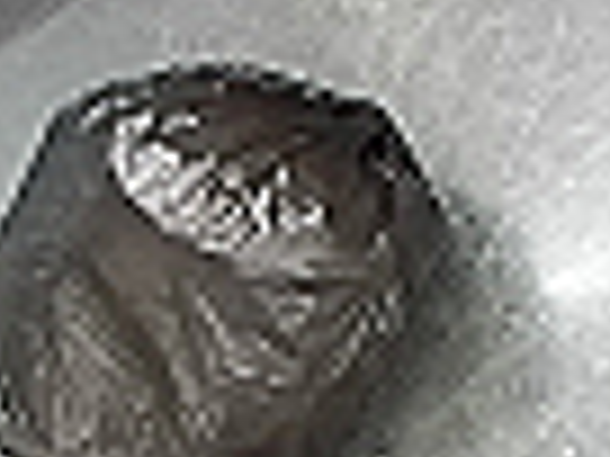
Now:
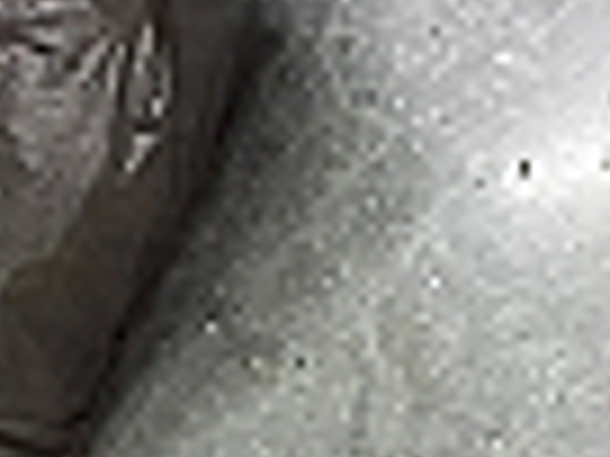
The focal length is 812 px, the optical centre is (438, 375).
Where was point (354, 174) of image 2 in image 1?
[502, 362]
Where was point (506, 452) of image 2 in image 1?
out of view
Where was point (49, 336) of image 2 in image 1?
out of view
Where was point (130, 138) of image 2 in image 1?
[369, 347]
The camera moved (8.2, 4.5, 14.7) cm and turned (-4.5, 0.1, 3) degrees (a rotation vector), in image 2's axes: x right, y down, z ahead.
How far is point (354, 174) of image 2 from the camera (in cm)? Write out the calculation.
In image 1: (502, 362)
Lens distortion: small
Without the rotation = (502, 362) rotated by (4.5, -0.1, -3) degrees = (498, 295)
Disparity in x = 498 - 354 = 144 px
Pixels from centre = 498 - 438 = 60 px
Depth = (focal length × move right - pixels from centre × move ahead) / disparity = (812 × 8.2 - 60 × 14.7) / 144 = (6658.4 - 882) / 144 = 5776.4 / 144 = 40.1 cm
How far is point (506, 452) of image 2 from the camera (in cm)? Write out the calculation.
In image 1: out of view, so can't triangulate
Depth by eye ≈ 34.8 cm
